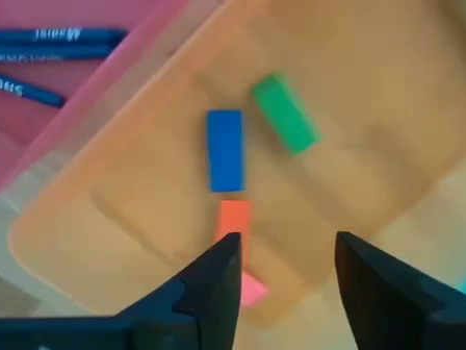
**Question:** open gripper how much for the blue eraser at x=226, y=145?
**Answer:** 0.021 m

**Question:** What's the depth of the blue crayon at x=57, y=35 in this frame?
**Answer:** 0.172 m

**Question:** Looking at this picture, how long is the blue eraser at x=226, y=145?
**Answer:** 0.049 m

